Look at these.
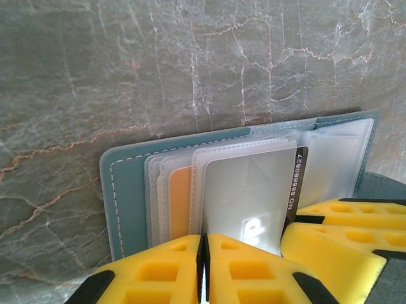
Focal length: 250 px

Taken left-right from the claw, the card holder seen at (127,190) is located 1.0 inches to the left.
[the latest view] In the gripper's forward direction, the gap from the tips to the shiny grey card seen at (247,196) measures 0.5 inches.
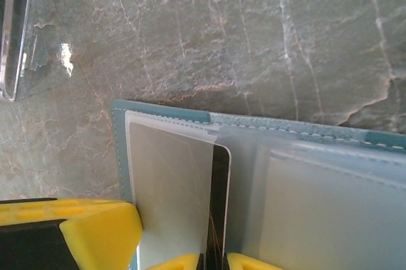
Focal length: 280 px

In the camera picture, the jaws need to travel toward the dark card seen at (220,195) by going up.
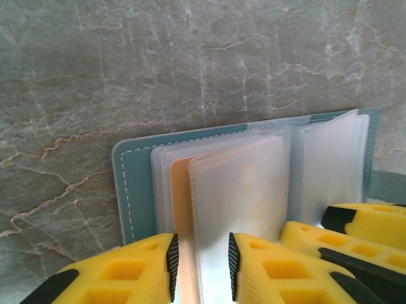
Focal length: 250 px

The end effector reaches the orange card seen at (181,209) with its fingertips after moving 0.3 inches to the left, 0.4 inches up and 0.3 inches forward.
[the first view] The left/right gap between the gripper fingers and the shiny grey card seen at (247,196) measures 0.7 inches to the right.
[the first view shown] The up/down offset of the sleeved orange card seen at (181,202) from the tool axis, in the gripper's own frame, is 0.8 inches up.
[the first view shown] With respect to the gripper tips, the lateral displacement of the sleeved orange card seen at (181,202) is 0.3 inches to the left.
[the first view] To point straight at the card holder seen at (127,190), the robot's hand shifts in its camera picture up.
